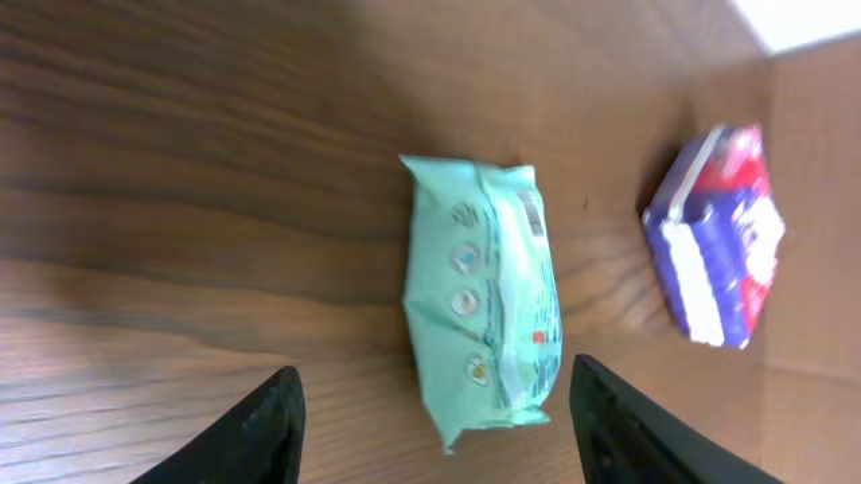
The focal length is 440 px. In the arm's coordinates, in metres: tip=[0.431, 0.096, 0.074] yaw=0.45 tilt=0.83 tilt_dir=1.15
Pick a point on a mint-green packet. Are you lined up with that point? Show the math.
Mint-green packet: at (479, 295)
Spot straight below the gripper: (283, 347)
Error right in the picture: about 0.066 m
Error up in the picture: about 0.018 m
Picture right, in the arm's axes = (cos(yaw), sin(yaw)) = (cos(0.45), sin(0.45)) = (0.900, 0.435)
Picture up, in the arm's axes = (-sin(yaw), cos(yaw)) = (-0.435, 0.900)
Move = error right * picture right + error up * picture up = 0.066 * (0.900, 0.435) + 0.018 * (-0.435, 0.900) = (0.052, 0.045) m
Target = tip + move = (0.431, 0.096) + (0.052, 0.045) = (0.483, 0.141) m
Distance to move = sqrt(0.052^2 + 0.045^2) = 0.069 m
Lined up (within 0.02 m)? 0.069 >= 0.02, so no
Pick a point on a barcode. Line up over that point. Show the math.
Barcode: at (525, 195)
Spot straight below the gripper: (283, 347)
Error right in the picture: about 0.095 m
Error up in the picture: about 0.062 m
Picture right, in the arm's axes = (cos(yaw), sin(yaw)) = (cos(0.45), sin(0.45)) = (0.900, 0.435)
Picture up, in the arm's axes = (-sin(yaw), cos(yaw)) = (-0.435, 0.900)
Move = error right * picture right + error up * picture up = 0.095 * (0.900, 0.435) + 0.062 * (-0.435, 0.900) = (0.059, 0.097) m
Target = tip + move = (0.431, 0.096) + (0.059, 0.097) = (0.490, 0.193) m
Distance to move = sqrt(0.059^2 + 0.097^2) = 0.114 m
Lined up to begin with (within 0.02 m)? 0.114 >= 0.02, so no
